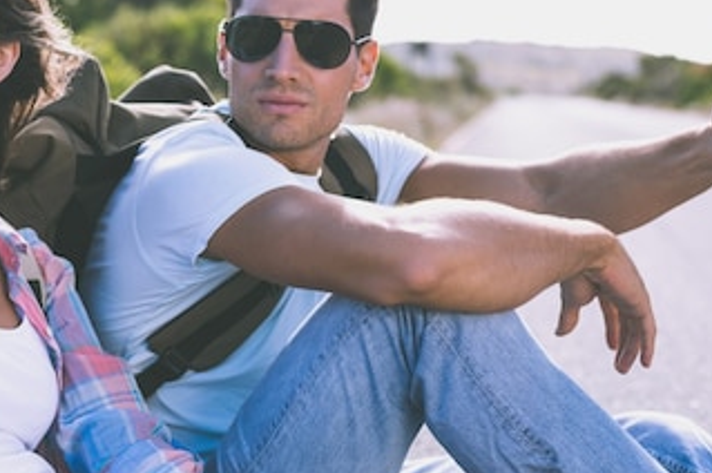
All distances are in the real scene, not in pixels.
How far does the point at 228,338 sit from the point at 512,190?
1.22 metres

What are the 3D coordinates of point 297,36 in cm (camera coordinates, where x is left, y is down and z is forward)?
(14, -49, 329)

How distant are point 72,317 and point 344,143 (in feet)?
3.82

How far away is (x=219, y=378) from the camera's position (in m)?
2.97

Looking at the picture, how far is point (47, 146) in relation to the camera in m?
2.92

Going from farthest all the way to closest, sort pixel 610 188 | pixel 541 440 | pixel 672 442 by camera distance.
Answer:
pixel 610 188, pixel 672 442, pixel 541 440

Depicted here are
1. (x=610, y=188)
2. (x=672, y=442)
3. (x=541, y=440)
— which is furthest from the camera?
(x=610, y=188)

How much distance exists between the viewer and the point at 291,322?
3.08m

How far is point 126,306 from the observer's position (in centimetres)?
296

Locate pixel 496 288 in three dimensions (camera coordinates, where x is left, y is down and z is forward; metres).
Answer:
(-0.26, 0.10, 2.55)

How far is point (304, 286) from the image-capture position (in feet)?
8.87

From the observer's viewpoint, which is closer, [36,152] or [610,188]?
[36,152]

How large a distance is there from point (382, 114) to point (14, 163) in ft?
71.4

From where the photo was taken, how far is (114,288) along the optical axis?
2980mm

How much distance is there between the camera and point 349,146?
3614mm

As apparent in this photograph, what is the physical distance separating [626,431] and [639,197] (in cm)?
113

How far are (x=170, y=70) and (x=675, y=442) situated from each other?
168 centimetres

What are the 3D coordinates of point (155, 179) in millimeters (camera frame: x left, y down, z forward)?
(439, -124, 2914)

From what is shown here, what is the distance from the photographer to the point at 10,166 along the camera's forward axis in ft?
9.49

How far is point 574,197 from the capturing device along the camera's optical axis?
3.83 meters

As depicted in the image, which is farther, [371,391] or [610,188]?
[610,188]

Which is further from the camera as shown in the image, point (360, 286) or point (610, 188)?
point (610, 188)

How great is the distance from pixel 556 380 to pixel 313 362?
464mm
